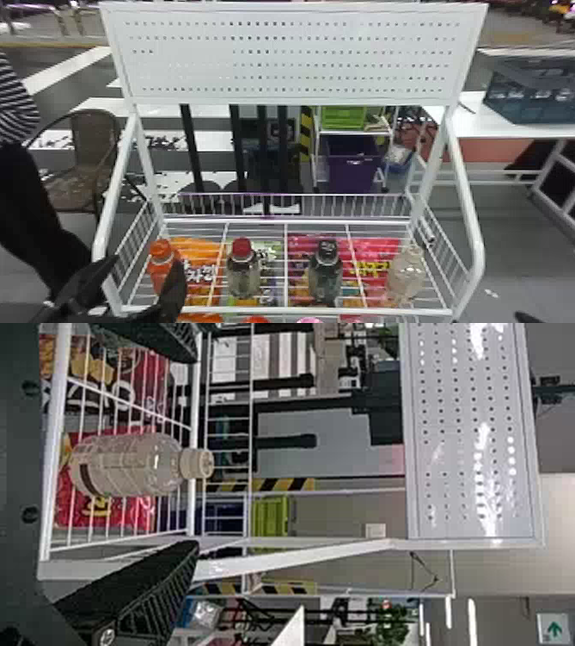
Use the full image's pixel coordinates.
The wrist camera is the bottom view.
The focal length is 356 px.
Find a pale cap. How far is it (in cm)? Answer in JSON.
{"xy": [197, 465], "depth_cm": 34.2}
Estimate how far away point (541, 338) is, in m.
2.86
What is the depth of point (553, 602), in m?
2.69
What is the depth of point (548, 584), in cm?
193.8
